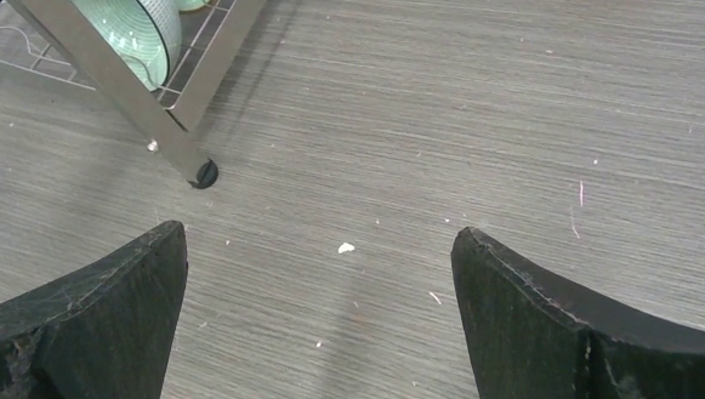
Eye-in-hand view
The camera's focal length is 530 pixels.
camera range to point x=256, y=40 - 425 millimetres.
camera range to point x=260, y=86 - 406 millimetres.
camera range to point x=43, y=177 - 405 millimetres.
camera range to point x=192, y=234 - 366 millimetres.
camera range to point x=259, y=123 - 393 millimetres.
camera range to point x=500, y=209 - 340 millimetres.
